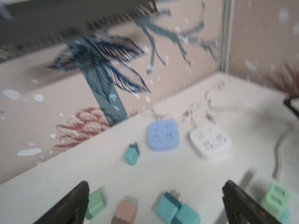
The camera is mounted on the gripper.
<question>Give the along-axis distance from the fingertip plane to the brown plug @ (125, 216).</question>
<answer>4.2 inches</answer>
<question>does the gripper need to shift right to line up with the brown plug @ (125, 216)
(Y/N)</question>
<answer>N</answer>
